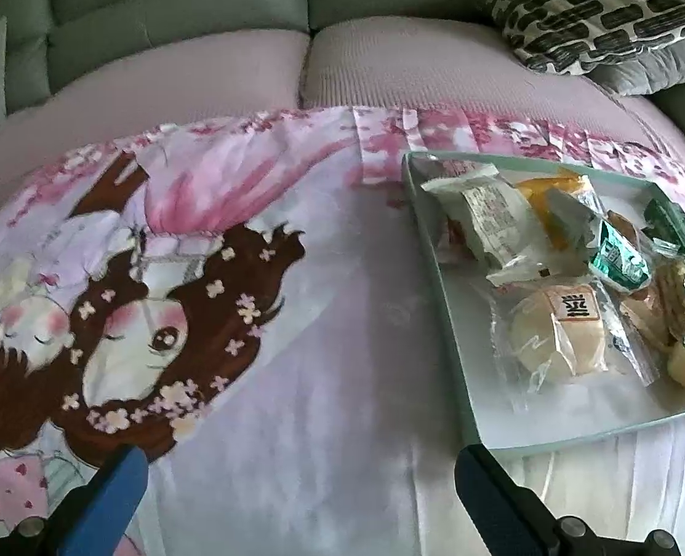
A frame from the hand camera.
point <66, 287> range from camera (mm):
247
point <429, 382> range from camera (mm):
201
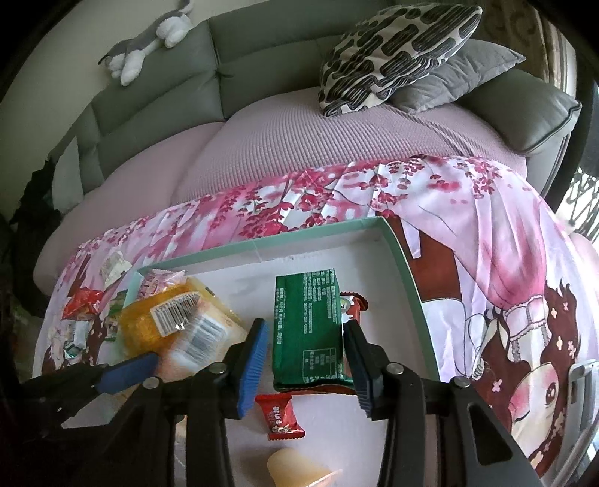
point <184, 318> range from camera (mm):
156
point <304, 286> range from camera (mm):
143
